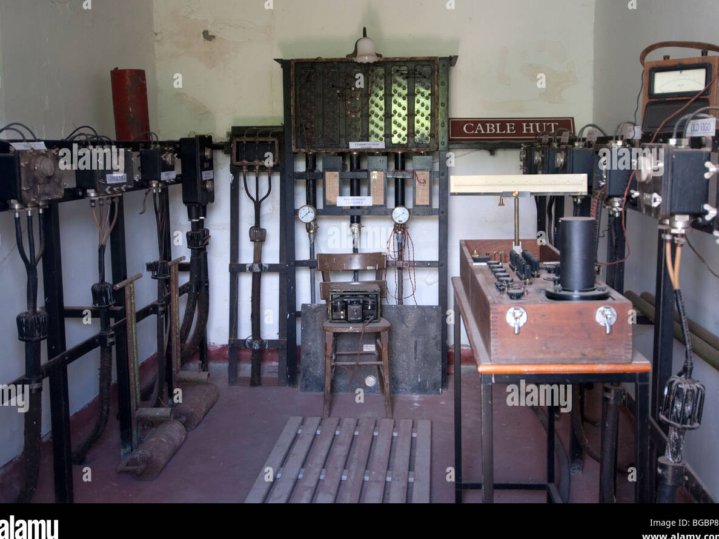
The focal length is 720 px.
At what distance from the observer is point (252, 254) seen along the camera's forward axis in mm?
4915

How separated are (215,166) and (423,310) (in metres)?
1.69

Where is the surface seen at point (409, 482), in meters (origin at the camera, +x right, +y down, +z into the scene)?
(0.23, 0.98, 3.32)

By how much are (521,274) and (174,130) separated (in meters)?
3.19

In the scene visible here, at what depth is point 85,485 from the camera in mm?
3290

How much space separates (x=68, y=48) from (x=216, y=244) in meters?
1.65

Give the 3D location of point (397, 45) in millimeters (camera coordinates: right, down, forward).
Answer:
(240, -1433, 4604)

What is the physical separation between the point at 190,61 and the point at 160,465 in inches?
106

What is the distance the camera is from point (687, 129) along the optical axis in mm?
2076

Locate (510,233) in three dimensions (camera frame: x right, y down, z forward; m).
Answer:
(1.00, -0.24, 4.74)

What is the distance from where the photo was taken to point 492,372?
1.98 meters

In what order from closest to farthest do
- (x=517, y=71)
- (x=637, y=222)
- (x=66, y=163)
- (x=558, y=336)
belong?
1. (x=558, y=336)
2. (x=66, y=163)
3. (x=637, y=222)
4. (x=517, y=71)

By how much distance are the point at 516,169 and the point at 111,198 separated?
8.51 feet

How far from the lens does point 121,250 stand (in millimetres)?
3527

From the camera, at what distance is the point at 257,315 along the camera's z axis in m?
4.70

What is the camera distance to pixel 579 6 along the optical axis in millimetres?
4508

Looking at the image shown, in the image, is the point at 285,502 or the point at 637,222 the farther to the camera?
the point at 637,222

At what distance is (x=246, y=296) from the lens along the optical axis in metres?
4.95

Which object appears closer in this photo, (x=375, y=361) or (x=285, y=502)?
(x=285, y=502)

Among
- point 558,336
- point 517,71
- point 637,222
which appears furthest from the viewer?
point 517,71

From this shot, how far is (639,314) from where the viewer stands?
3.35 meters

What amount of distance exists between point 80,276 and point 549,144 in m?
2.58

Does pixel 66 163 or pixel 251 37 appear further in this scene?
pixel 251 37
